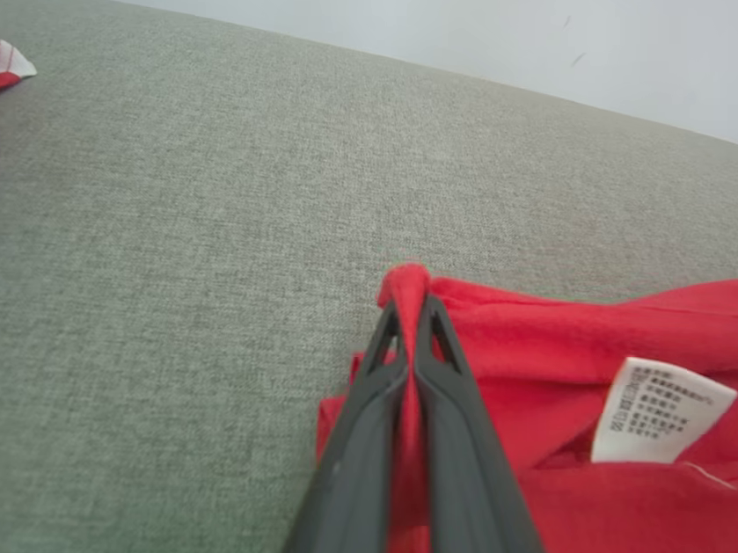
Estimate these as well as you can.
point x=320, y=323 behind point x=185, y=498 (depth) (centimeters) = 3
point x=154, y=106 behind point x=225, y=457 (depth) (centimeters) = 9
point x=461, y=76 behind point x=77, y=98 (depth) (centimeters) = 12
